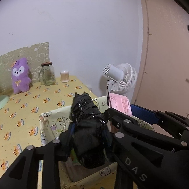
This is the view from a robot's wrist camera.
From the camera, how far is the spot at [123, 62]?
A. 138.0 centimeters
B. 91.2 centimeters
B
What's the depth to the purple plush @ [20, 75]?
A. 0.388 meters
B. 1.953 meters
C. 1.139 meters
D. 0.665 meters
A
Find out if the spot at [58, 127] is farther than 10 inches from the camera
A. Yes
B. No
B
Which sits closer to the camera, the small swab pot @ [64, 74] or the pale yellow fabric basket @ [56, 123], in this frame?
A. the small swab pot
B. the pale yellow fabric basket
B
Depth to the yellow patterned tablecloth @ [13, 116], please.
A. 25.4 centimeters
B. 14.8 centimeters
A
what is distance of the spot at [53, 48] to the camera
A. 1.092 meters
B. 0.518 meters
B
